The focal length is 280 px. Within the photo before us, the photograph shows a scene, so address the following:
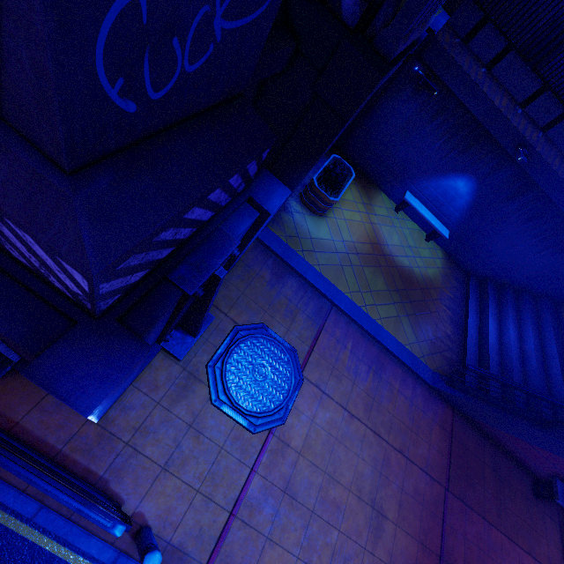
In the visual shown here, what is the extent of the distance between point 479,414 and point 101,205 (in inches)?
409

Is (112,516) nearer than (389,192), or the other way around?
(112,516)

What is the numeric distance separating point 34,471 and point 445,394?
9241 millimetres

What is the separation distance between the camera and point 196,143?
8.00 feet

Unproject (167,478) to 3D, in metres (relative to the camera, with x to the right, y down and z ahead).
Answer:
(-1.84, 3.16, 4.54)

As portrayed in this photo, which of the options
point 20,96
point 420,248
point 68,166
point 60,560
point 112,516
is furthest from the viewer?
point 420,248

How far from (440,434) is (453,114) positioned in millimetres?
9763

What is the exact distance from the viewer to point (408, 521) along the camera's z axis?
6301 millimetres

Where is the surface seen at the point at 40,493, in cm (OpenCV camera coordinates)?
(-327, 287, 381)

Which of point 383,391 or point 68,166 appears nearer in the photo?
point 68,166

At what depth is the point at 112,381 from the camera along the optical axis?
2475 mm

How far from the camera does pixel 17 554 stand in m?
3.63

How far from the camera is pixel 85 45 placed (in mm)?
1199

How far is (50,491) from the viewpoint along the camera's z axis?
118 inches

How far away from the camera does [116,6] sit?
1.20 meters

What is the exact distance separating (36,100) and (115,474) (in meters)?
4.96

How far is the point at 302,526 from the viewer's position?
521 cm

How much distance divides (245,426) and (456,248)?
442 inches

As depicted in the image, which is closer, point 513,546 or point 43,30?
point 43,30

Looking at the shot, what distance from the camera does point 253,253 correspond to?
7.25 metres

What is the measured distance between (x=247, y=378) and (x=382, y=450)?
3.87 m

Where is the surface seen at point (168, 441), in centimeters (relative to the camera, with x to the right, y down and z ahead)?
(-191, 269, 475)

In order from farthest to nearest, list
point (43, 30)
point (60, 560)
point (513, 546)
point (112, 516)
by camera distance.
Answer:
point (513, 546) > point (60, 560) > point (112, 516) > point (43, 30)
